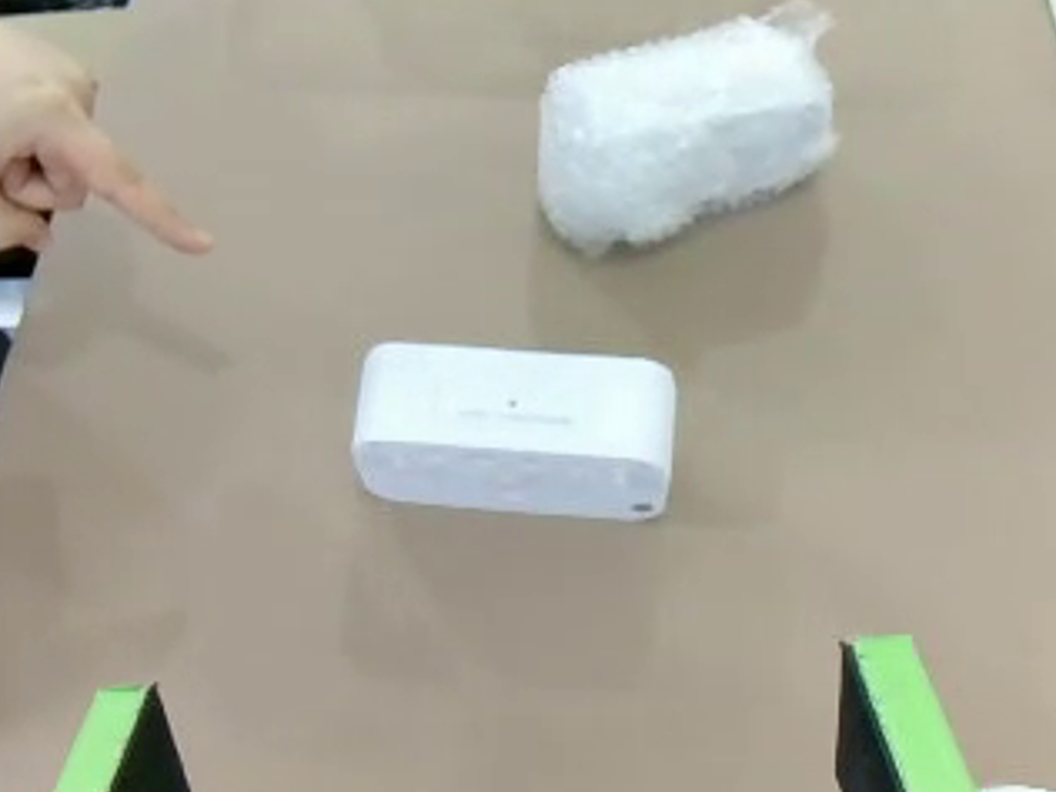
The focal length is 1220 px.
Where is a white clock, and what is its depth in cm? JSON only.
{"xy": [516, 429], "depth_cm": 49.5}
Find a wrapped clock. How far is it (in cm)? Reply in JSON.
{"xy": [686, 135], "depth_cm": 57.2}
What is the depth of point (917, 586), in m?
0.523
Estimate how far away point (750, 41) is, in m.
0.591
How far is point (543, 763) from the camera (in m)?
0.492
